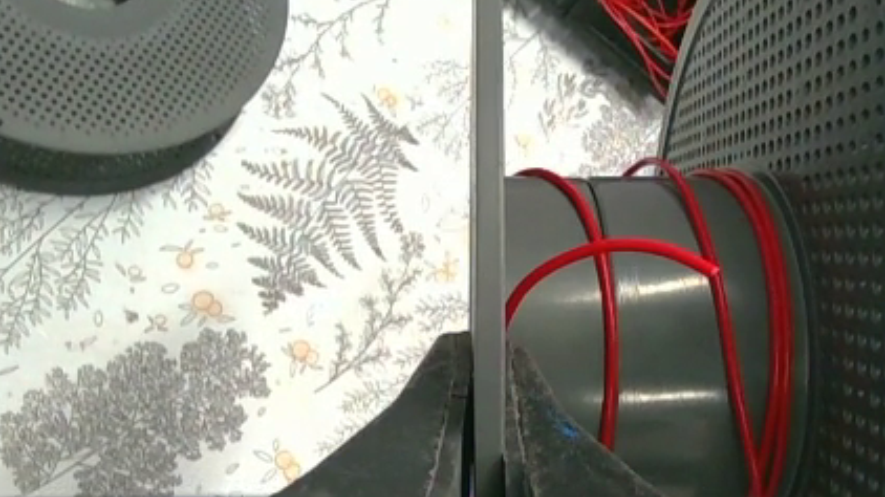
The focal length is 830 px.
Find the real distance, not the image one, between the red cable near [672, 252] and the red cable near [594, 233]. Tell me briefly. About 0.016m apart.
